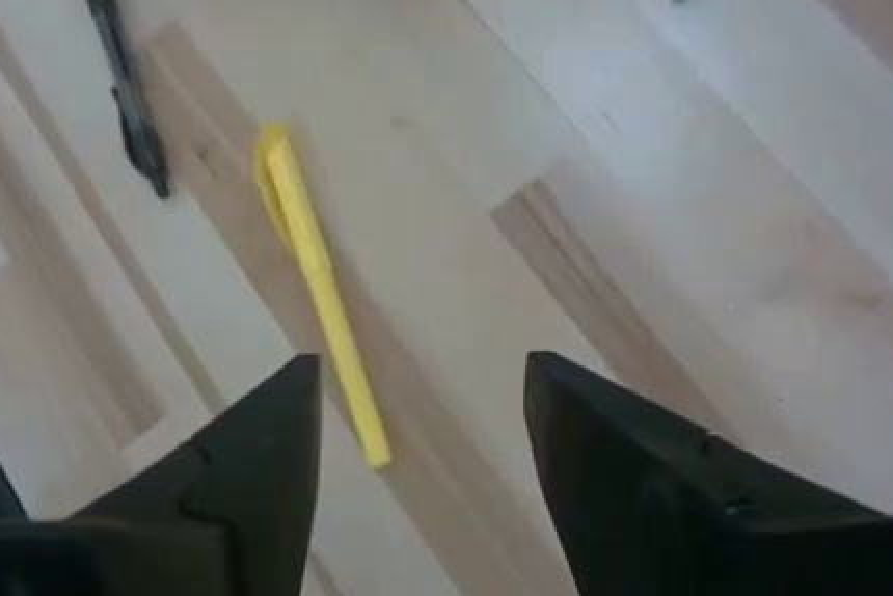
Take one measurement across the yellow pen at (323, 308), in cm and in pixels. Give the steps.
Actual size ≈ 13.8 cm
Edge pixels: (263, 127), (376, 468)
Apparent size = √((376 - 263)² + (468 - 127)²) = 359 px
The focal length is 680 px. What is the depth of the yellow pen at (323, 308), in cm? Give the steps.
Depth = focal length × actual size / apparent size = 680 × 13.8 / 359 = 26.1 cm
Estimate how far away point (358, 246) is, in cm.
26.0
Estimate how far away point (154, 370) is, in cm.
27.8
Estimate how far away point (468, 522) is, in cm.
24.0
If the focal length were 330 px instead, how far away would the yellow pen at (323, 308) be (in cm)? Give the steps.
Depth = focal length × actual size / apparent size = 330 × 13.8 / 359 = 12.7 cm
